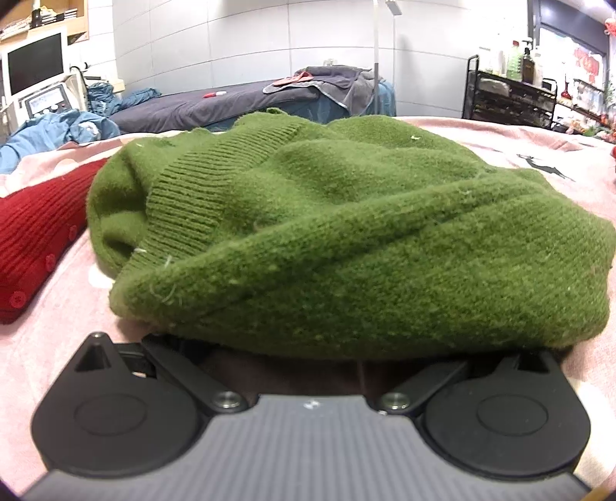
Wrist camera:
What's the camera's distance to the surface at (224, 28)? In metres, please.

1.315 metres

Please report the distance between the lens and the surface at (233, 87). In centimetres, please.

128.4 centimetres

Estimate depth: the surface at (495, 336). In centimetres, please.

6.8 centimetres

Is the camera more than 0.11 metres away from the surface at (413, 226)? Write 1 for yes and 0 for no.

0

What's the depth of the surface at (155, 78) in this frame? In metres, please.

1.644 metres

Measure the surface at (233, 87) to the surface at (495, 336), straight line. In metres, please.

1.559 metres

